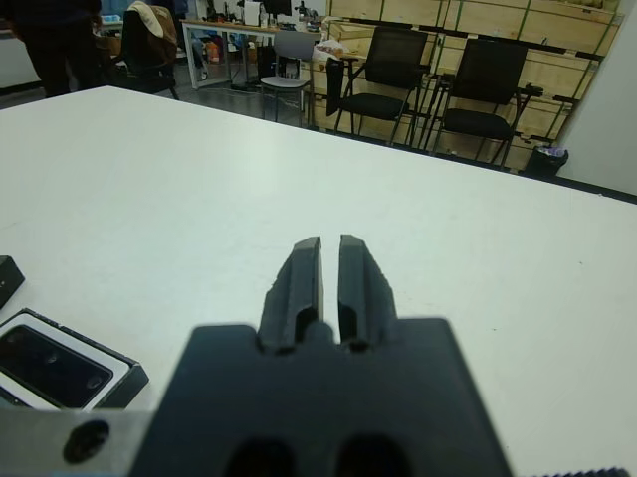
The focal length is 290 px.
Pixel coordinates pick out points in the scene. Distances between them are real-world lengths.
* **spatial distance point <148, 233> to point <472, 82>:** 8.0 ft.
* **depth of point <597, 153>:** 6.8 ft.
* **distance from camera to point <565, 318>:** 0.9 ft.
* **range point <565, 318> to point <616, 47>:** 8.4 ft.
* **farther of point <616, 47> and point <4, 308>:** Point <616, 47>.
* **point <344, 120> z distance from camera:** 8.7 ft.
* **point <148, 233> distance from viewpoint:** 1.0 ft.
